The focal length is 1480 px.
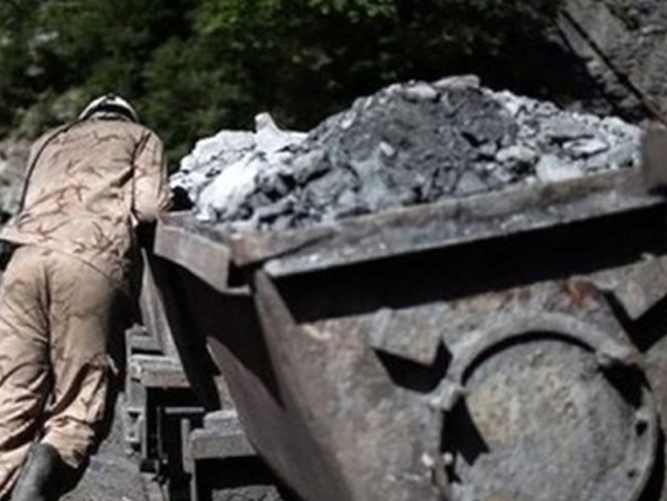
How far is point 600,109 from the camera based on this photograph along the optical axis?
74.7 feet

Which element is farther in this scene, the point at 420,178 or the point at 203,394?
the point at 203,394

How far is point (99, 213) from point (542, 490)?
2.47m

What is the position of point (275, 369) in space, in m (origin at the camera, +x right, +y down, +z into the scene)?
(-0.15, 0.31, 3.90)

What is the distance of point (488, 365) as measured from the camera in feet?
12.4

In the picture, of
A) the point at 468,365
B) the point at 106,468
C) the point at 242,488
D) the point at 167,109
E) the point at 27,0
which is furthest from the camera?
the point at 27,0

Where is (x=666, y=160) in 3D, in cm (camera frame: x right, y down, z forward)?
(55, -15, 250)

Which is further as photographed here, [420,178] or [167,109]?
[167,109]

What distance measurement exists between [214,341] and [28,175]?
156 centimetres

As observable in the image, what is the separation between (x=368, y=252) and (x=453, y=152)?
0.53m

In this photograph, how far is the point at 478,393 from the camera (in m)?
3.79

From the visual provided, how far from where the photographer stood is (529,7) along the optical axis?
20.9 m

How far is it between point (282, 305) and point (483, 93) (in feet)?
3.51

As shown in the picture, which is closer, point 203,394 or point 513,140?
point 513,140

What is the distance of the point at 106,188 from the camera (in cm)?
576

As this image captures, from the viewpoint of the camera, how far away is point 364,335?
374 centimetres

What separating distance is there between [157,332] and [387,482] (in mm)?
3755

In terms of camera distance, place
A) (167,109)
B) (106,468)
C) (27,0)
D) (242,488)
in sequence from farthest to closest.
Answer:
(27,0)
(167,109)
(106,468)
(242,488)

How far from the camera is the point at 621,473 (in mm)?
3923

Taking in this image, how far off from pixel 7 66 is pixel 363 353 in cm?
2346

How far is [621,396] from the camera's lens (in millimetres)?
3900

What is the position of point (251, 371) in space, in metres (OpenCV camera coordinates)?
(-0.25, 0.36, 4.44)

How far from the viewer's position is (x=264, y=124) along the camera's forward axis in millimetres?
6011
